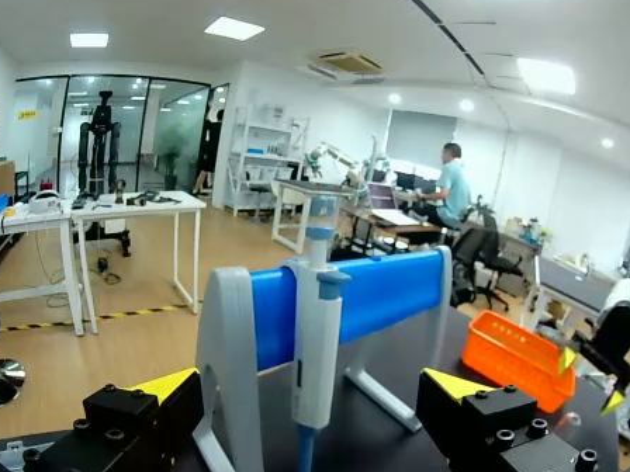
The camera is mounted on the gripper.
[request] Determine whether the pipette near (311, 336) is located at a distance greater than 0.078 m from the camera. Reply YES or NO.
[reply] YES
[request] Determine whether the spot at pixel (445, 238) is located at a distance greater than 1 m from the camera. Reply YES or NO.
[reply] YES
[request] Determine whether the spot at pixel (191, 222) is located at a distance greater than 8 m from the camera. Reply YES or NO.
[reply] NO
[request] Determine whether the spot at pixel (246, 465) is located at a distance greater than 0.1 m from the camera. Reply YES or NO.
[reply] YES
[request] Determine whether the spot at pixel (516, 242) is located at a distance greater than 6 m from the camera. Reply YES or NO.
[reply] NO
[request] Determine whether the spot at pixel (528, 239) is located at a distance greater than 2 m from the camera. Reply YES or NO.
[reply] YES
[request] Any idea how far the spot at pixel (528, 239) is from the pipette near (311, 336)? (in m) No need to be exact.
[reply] 4.1 m
